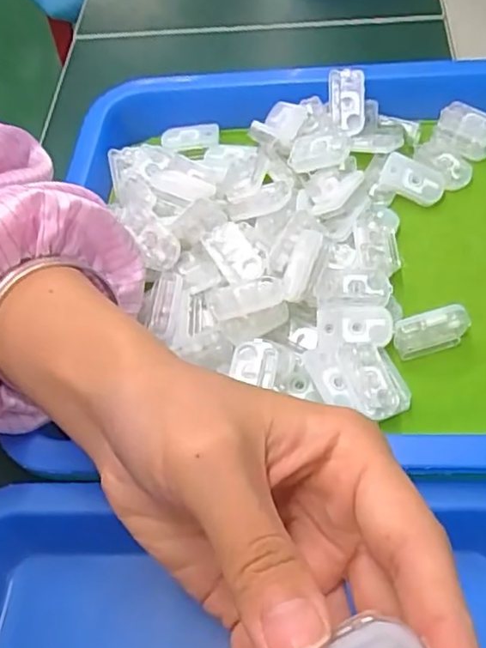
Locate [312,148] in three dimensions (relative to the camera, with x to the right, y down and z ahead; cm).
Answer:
(4.3, -10.2, 35.3)

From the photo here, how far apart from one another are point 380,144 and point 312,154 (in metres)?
0.042

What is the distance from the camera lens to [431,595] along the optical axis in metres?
0.125

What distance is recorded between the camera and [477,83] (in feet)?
1.199

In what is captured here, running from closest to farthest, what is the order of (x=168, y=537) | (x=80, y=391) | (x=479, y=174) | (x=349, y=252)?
1. (x=168, y=537)
2. (x=80, y=391)
3. (x=349, y=252)
4. (x=479, y=174)

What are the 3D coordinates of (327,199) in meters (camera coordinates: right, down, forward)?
(0.048, -0.067, 0.328)

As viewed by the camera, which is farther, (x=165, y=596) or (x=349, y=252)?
(x=349, y=252)

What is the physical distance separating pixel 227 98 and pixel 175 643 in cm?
31.6

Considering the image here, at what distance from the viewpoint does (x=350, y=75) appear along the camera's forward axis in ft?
1.186

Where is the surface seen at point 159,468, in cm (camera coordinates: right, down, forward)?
(-2.0, 3.7, 15.3)

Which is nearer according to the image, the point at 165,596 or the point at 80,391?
the point at 80,391

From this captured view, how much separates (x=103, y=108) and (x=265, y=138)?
104 mm

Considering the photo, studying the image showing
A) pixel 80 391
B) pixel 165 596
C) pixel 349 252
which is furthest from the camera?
pixel 349 252

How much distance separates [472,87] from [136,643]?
0.360m

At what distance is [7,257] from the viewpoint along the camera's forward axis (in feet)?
0.813

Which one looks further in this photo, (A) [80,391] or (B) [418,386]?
(B) [418,386]

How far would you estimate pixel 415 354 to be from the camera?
0.290 meters

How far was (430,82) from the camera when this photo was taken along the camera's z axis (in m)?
0.370

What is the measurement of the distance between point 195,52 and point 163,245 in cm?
28.5

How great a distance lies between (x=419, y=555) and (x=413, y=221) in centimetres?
24.3

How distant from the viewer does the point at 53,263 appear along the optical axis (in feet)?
0.844

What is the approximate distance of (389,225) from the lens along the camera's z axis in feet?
1.060

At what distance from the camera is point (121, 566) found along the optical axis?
0.273 metres
